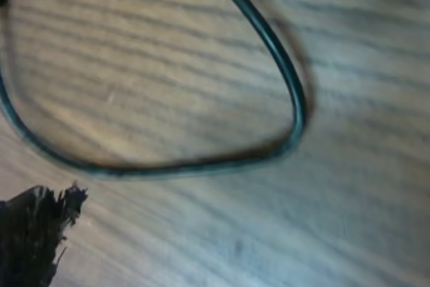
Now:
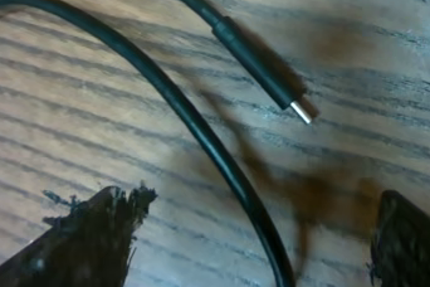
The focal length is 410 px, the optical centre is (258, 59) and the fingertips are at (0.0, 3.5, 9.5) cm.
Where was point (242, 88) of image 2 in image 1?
out of view
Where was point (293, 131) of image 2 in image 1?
out of view
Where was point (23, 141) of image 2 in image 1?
[100, 23]
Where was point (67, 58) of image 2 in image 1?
out of view
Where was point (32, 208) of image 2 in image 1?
[109, 72]
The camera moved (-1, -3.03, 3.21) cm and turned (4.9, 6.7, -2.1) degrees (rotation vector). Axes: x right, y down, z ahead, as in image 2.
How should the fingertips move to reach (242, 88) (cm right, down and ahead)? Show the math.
In image 1: out of view, so can't triangulate
Estimated depth: about 11.8 cm
Right of the camera = (x - centre x) * depth / focal length = (242 - 258) * 11.8 / 410 = -0.5 cm
Down from the camera = (y - centre y) * depth / focal length = (88 - 59) * 11.8 / 410 = 0.8 cm
Offset = (right, down, depth) - fingertips = (-0.5, 0.8, 11.8) - (0.0, 3.5, 9.5) = (-0.5, -2.7, 2.3) cm
Would closing now pinch that exact spot? no
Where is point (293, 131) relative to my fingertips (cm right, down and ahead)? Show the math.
In image 1: out of view, so can't triangulate
Estimated depth: about 11.4 cm
Right of the camera = (x - centre x) * depth / focal length = (293 - 258) * 11.4 / 410 = 1.0 cm
Down from the camera = (y - centre y) * depth / focal length = (131 - 59) * 11.4 / 410 = 2.0 cm
Offset = (right, down, depth) - fingertips = (1.0, 2.0, 11.4) - (0.0, 3.5, 9.5) = (1.0, -1.5, 1.9) cm
Would closing now pinch that exact spot? no
